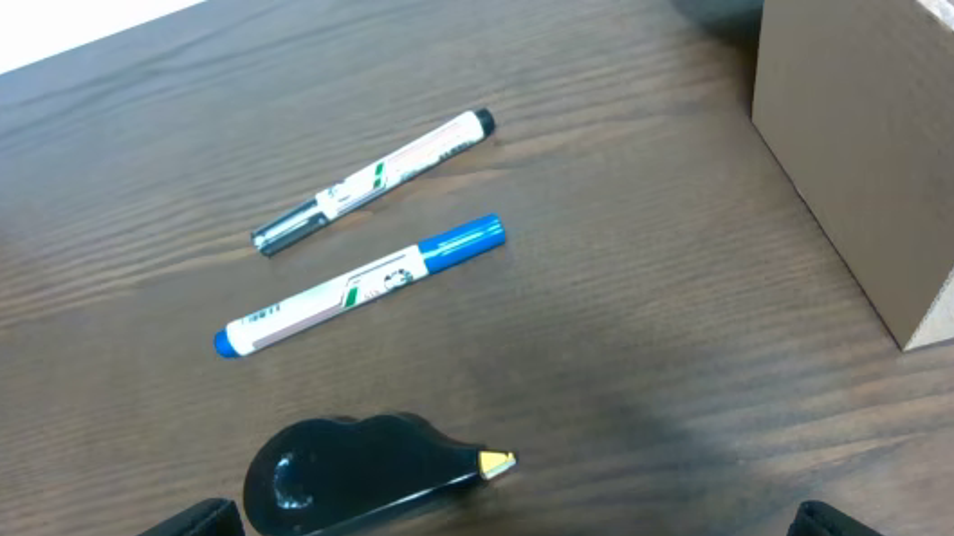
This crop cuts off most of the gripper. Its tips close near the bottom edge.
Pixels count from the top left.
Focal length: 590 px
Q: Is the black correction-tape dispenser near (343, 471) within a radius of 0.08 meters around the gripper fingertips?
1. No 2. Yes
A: 1
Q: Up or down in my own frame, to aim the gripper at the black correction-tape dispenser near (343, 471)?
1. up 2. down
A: 2
